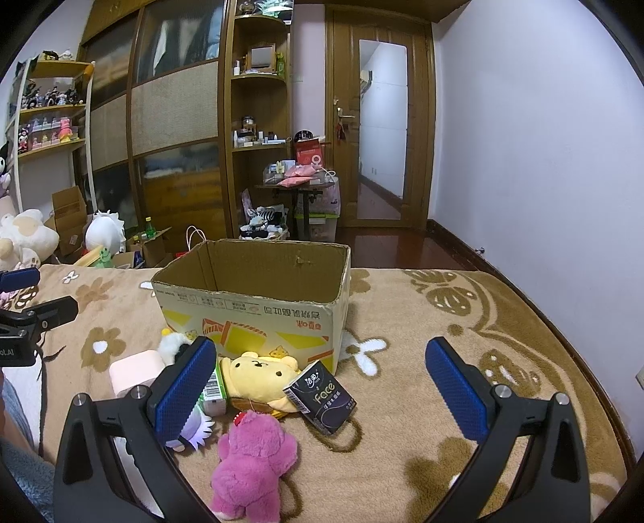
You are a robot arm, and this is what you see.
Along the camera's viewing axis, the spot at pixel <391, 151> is 183.0 cm out.
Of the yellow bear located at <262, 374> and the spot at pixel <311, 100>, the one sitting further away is the spot at pixel <311, 100>.
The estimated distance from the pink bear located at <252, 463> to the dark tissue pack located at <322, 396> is 9.2 cm.
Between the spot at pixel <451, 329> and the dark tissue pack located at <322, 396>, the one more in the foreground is the dark tissue pack located at <322, 396>.
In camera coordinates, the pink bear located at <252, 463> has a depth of 14.9 cm.
